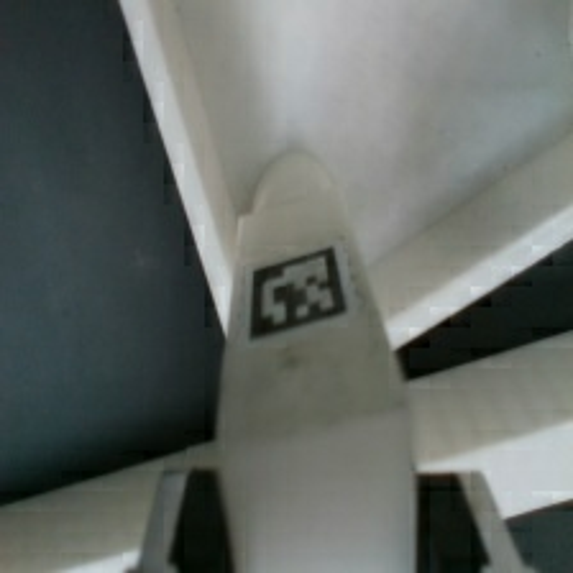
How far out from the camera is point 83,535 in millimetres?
158

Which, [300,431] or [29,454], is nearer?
[300,431]

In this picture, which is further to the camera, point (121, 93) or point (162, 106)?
point (121, 93)

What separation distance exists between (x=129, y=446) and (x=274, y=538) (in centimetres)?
13.5

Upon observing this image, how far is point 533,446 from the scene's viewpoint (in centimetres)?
14.4

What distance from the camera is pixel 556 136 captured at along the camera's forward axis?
147 mm

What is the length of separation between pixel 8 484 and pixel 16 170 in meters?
0.08

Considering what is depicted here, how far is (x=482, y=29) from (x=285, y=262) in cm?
8.8

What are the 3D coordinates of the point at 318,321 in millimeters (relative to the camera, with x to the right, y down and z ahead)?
(6, 4, 82)

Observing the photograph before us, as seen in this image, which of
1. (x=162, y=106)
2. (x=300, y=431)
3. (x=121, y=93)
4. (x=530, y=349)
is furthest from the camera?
(x=530, y=349)

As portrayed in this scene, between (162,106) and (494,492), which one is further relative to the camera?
(494,492)

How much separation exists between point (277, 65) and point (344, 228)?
1.94 inches

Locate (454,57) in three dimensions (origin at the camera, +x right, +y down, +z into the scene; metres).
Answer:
(0.056, -0.043, 0.139)

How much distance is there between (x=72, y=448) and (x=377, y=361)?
15.3 centimetres

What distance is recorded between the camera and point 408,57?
13.9 centimetres

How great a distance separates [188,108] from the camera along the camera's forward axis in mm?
125

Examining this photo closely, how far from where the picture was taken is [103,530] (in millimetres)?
157

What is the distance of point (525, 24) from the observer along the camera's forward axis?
13.7 centimetres

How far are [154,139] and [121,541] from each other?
85 millimetres

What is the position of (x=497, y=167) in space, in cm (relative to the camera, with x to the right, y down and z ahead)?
(7.6, -2.4, 14.9)

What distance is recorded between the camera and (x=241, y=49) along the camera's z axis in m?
0.14

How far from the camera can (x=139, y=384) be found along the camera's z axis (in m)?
0.17

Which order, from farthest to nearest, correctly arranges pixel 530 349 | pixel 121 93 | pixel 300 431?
pixel 530 349 → pixel 121 93 → pixel 300 431
